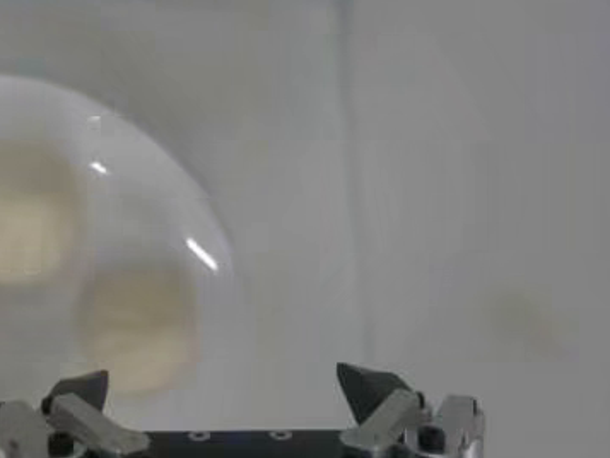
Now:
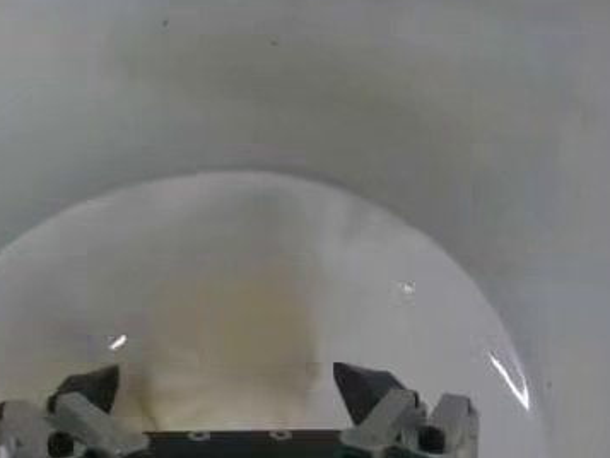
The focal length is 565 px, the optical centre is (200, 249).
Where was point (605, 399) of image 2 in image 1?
[275, 269]
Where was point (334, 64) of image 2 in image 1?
[81, 28]
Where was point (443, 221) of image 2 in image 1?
[161, 142]
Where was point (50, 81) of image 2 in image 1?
out of view
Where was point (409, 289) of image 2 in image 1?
[140, 175]
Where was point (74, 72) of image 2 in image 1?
out of view
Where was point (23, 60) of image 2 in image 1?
out of view
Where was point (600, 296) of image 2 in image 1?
[265, 202]
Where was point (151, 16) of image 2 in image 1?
out of view
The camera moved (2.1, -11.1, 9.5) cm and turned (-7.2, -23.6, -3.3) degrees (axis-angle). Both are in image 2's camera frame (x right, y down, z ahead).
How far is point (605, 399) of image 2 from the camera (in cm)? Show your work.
In image 1: (275, 269)
Lens distortion: small
Without the rotation = (275, 269) rotated by (7.2, 23.6, 3.3) degrees = (543, 207)
Disparity in y = 207 - 399 = -192 px
Pixels from centre = 207 - 249 = -42 px
Depth = (focal length × move down - pixels from centre × move ahead) / disparity = (565 × (-11.1) - (-42) × 9.5) / (-192) = (-6271.5 - (-399)) / (-192) = -5872.5 / (-192) = 30.6 cm
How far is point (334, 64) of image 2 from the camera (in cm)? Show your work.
In image 1: (81, 28)
Lens distortion: small
Without the rotation = (81, 28) rotated by (7.2, 23.6, 3.3) degrees = (333, -60)
Disparity in y = -60 - 64 = -124 px
Pixels from centre = -60 - 249 = -309 px
Depth = (focal length × move down - pixels from centre × move ahead) / disparity = (565 × (-11.1) - (-309) × 9.5) / (-124) = (-6271.5 - (-2935.5)) / (-124) = -3336 / (-124) = 26.9 cm
